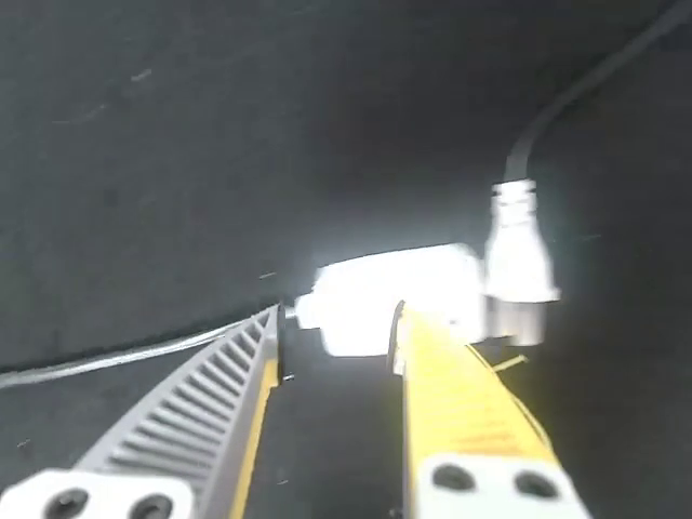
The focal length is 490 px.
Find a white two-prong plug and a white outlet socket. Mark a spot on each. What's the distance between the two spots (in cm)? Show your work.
White two-prong plug: pixel (518, 269), depth ≈ 16.7 cm
White outlet socket: pixel (377, 297), depth ≈ 15.6 cm
Offset in the image plane ≈ 4.9 cm
Depth offset = 16.7 - 15.6 = 1.1 cm
Straight-line distance = √(offset in the image plane² + depth offset²) = √(4.9² + 1.1²) = 5.0 cm
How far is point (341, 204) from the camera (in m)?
0.166
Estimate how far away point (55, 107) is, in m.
0.155
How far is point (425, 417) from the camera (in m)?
0.089
